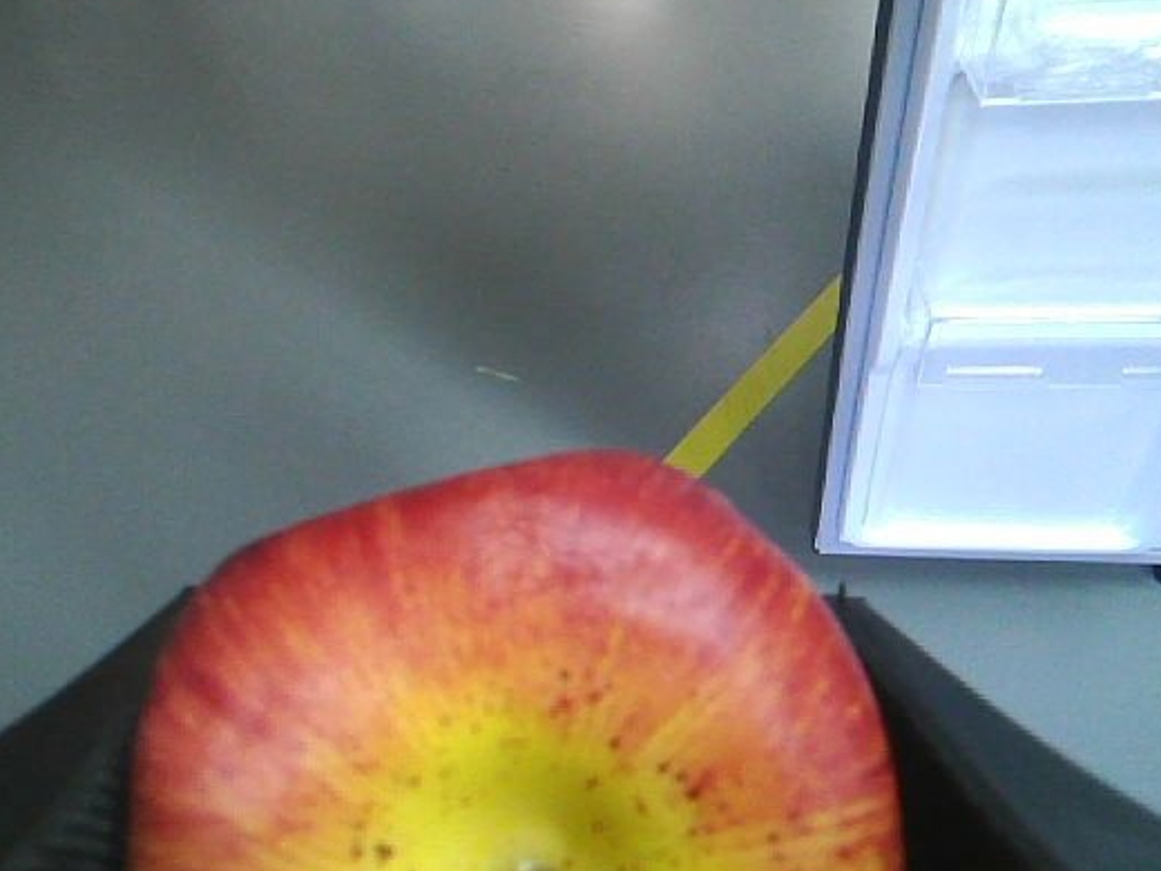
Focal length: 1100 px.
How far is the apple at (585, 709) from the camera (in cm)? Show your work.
True size ≈ 5.9 cm
Edge pixels: (146, 709), (876, 709)
Size in pixels = 876 − 146 = 730 px
Distance from the camera = focal length × true size ÷ size in pixels = 1100 × 5.9 ÷ 730 = 8.9 cm
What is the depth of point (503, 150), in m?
1.944
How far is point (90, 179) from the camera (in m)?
2.017
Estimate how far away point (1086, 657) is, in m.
1.190
